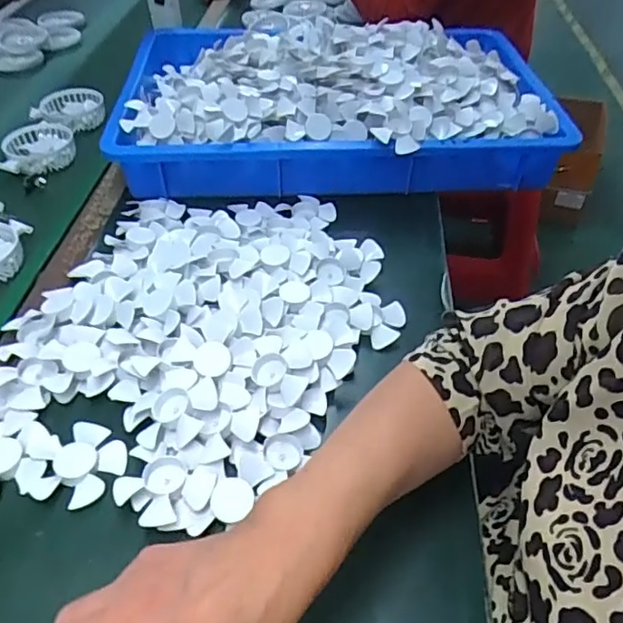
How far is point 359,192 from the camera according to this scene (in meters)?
0.712

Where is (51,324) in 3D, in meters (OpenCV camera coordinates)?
(-0.244, 0.012, 0.530)

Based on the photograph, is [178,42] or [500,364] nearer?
[500,364]

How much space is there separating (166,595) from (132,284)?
1.149 feet

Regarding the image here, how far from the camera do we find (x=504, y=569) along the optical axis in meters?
0.400

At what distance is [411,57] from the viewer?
747mm

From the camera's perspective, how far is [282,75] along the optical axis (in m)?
0.745

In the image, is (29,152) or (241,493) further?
(29,152)

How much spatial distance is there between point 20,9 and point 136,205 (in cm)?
88.2

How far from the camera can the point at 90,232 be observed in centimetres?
66.1

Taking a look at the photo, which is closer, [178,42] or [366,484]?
[366,484]

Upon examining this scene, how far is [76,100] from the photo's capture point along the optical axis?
84.8 centimetres

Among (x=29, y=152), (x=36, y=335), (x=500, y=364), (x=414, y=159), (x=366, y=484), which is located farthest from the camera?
(x=29, y=152)

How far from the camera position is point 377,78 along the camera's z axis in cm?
69.6

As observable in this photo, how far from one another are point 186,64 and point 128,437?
672 mm

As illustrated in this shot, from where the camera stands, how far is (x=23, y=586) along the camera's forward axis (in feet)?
1.275

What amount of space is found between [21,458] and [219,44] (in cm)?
65.8

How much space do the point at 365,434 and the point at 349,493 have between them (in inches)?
1.88

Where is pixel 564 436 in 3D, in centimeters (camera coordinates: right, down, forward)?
(13.8, 6.8, 30.9)

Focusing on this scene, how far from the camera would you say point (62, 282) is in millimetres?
588

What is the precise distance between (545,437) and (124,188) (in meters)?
0.561

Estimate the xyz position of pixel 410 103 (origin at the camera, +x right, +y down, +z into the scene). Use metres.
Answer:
(0.119, -0.249, 0.679)

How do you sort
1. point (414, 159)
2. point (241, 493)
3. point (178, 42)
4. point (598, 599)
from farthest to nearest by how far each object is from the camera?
point (178, 42)
point (414, 159)
point (241, 493)
point (598, 599)
